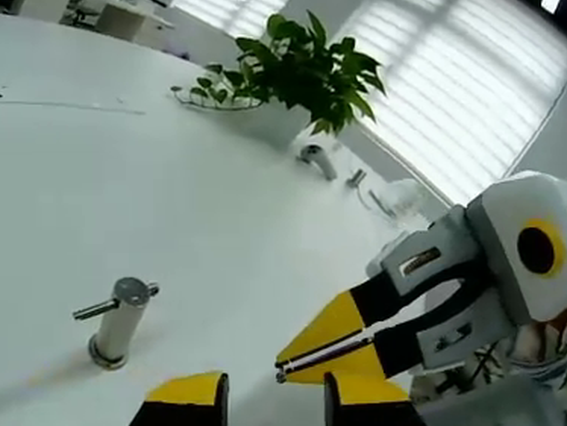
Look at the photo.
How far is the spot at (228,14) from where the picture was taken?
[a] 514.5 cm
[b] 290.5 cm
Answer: [b] 290.5 cm
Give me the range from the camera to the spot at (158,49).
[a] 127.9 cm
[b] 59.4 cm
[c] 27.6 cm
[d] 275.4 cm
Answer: [d] 275.4 cm
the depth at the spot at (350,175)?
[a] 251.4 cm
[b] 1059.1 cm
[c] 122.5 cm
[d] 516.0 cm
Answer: [c] 122.5 cm
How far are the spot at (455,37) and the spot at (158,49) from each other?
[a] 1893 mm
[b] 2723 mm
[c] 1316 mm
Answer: [b] 2723 mm
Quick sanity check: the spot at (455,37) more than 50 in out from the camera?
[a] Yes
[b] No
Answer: [a] Yes
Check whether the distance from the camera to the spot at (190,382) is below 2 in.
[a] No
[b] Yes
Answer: [a] No
